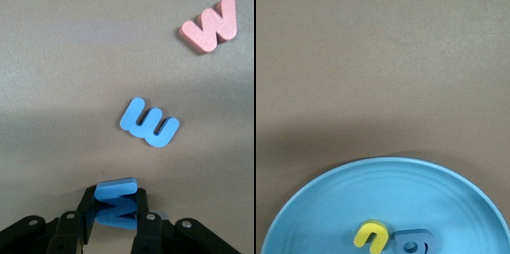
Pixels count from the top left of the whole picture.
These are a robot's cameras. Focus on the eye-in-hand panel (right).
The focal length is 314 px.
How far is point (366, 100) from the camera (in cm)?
23.1
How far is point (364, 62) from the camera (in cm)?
22.5
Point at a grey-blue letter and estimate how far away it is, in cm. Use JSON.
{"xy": [414, 244], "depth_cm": 25.1}
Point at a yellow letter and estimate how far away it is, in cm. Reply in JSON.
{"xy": [382, 235], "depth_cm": 24.4}
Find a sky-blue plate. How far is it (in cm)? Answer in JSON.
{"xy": [470, 205], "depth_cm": 24.2}
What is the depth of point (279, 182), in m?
0.243
